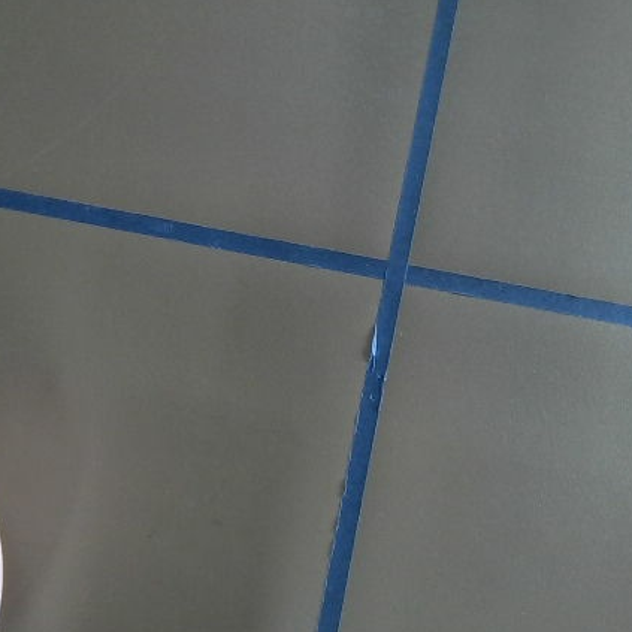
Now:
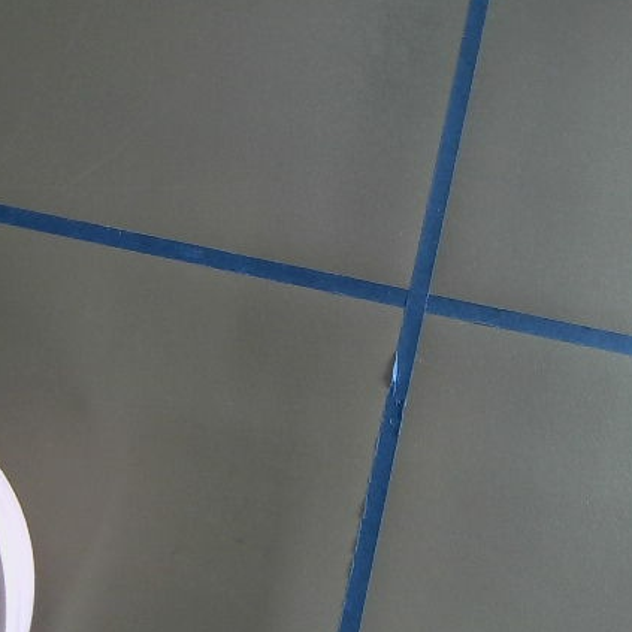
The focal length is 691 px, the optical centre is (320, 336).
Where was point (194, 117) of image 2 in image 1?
[162, 86]
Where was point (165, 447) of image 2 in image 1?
[138, 428]
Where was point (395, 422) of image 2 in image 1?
[375, 397]
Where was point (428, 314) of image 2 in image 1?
[407, 286]
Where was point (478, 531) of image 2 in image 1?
[463, 507]
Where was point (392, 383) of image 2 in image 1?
[371, 357]
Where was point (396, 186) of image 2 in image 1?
[373, 153]
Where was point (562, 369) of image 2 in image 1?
[547, 340]
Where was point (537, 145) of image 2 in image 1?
[518, 108]
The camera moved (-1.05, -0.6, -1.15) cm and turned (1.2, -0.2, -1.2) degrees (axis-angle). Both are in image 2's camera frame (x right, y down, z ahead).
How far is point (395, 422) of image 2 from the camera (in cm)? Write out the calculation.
Match in image 1: (375, 397)
Lens distortion: small
With the camera's turn undone = (375, 397) rotated by (-1.2, 0.2, 1.2) degrees = (376, 413)
Disparity in x = 376 - 395 = -19 px
Pixels from centre = 376 - 320 = 56 px
Depth = (focal length × move right - pixels from centre × move ahead) / disparity = (691 × (-1.05) - 56 × (-1.15)) / (-19) = (-725.55 - (-64.4)) / (-19) = -661.15 / (-19) = 34.8 cm
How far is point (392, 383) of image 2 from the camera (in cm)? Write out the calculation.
Match in image 1: (371, 357)
Lens distortion: small
With the camera's turn undone = (371, 357) rotated by (-1.2, 0.2, 1.2) degrees = (373, 373)
Disparity in x = 373 - 392 = -19 px
Pixels from centre = 373 - 320 = 53 px
Depth = (focal length × move right - pixels from centre × move ahead) / disparity = (691 × (-1.05) - 53 × (-1.15)) / (-19) = (-725.55 - (-60.95)) / (-19) = -664.6 / (-19) = 35.0 cm
